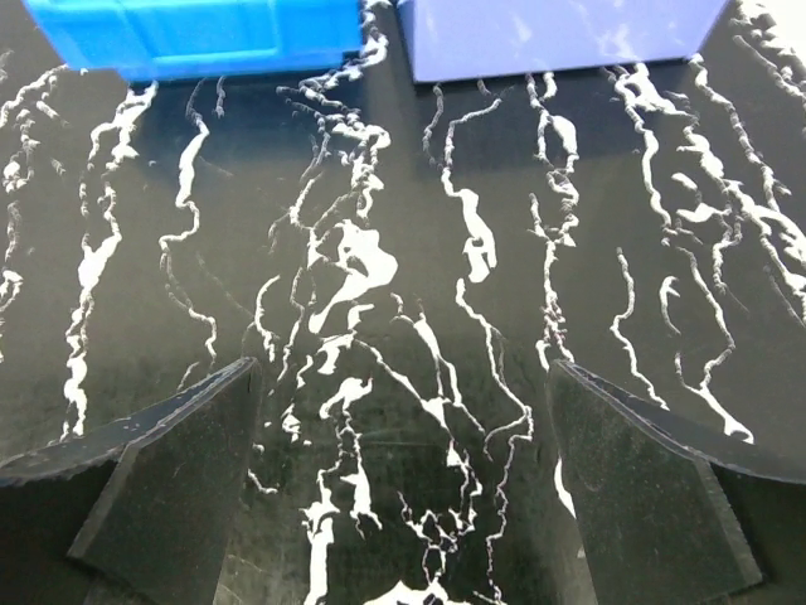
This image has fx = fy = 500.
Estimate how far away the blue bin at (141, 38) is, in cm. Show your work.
Actual size: about 15.1 cm
Edges: (51, 40), (360, 40)
Size in pixels = 360 - 51 = 309 px
Depth = focal length * actual size / size in pixels = 500 * 15.1 / 309 = 24.4 cm
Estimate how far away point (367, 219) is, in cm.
23.6
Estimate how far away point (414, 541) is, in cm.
17.2
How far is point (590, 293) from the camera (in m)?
0.217
